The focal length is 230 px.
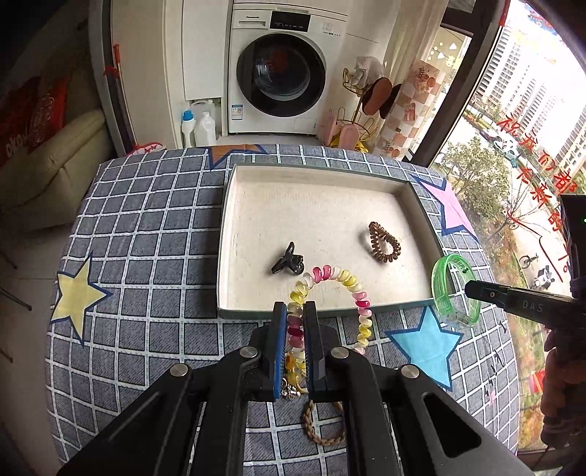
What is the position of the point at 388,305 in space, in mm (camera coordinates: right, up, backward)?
(98, -58, -220)

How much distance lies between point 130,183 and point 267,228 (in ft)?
0.858

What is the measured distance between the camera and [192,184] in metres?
0.313

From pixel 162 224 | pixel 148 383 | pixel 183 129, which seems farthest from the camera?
pixel 183 129

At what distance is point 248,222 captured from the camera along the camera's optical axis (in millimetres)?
288

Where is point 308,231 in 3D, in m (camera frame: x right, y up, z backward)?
(0.016, 0.025, -0.292)

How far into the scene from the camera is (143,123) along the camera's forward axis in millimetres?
769

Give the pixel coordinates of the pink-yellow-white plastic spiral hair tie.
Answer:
(332, 275)

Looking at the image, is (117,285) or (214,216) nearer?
(117,285)

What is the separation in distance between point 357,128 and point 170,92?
1.077 m

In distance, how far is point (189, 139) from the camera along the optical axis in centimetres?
107.0

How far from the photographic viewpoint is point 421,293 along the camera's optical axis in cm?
27.2

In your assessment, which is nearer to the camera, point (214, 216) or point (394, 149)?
point (214, 216)

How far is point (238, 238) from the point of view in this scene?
273 millimetres

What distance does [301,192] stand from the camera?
1.081 ft

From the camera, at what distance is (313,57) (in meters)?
0.789

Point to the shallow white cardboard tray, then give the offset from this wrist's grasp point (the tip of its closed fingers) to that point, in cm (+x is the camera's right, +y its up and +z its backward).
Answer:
(234,205), offset (-8.3, 9.6, -16.9)

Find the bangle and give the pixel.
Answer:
[454,289]

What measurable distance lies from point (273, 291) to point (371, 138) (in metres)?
1.379

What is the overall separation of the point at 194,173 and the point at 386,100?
106.0cm
